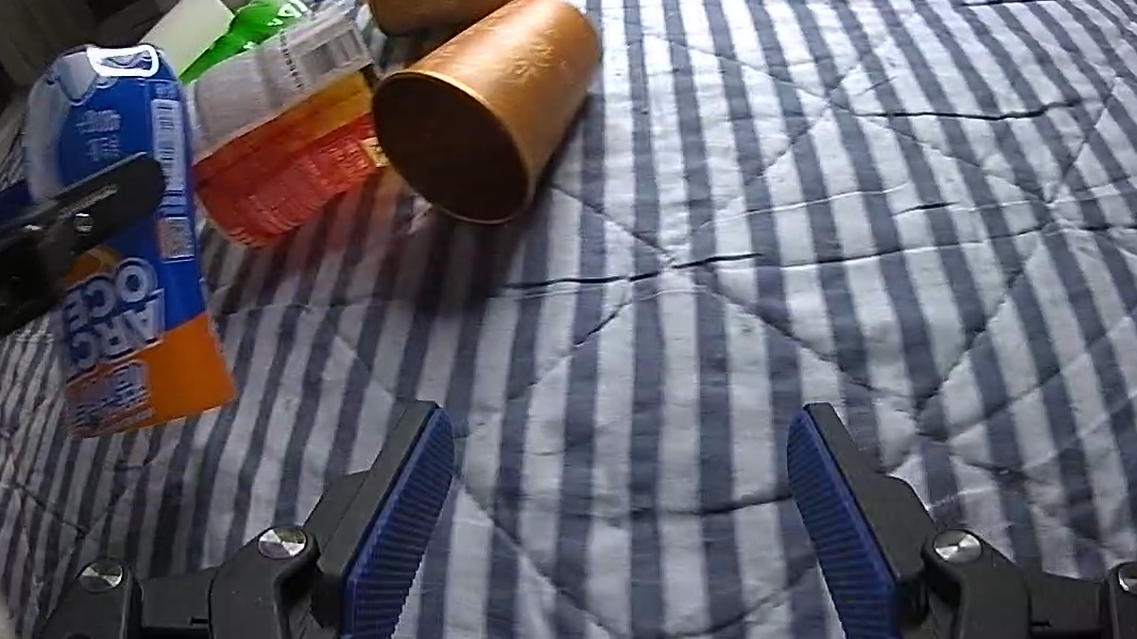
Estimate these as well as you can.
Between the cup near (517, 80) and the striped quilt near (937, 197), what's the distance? About 6.4 in
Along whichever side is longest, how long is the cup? About 3.9 in
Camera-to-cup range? About 9.2 in
